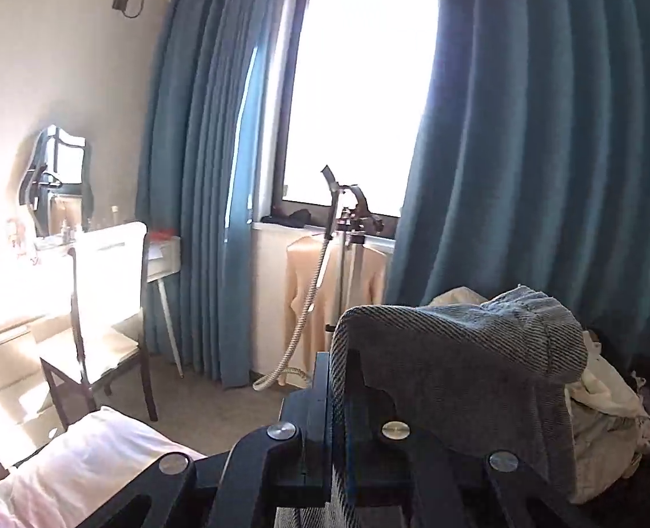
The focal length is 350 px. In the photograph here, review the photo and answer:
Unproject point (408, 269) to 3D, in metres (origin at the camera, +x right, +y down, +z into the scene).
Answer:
(0.310, 0.020, 1.274)

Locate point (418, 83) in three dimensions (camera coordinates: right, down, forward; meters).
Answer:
(0.393, -0.770, 1.311)

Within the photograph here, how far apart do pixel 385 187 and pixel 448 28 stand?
0.726 metres

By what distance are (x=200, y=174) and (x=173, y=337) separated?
830 millimetres

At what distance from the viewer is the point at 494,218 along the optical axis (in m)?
1.138

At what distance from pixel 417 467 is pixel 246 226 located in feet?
5.071

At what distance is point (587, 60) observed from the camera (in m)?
0.844

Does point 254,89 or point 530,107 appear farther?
point 254,89

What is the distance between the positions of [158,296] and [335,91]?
4.354 ft

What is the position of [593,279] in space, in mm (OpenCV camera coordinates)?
(1005, 53, 1030)

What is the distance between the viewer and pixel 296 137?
5.102 ft

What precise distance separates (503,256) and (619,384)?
24.47 inches

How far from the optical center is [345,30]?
1363 mm

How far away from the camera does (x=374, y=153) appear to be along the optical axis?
57.10 inches

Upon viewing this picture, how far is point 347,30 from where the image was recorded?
53.51 inches

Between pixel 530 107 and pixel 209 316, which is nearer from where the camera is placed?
pixel 530 107

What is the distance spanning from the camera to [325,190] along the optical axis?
5.142 feet

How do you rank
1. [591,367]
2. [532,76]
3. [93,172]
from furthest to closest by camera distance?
[93,172], [532,76], [591,367]

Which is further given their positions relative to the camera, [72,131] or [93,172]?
[93,172]

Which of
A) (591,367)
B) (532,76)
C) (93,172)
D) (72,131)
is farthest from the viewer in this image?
(93,172)

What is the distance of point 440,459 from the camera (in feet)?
0.213

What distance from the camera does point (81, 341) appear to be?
91.0cm

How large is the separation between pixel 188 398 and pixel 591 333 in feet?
5.737
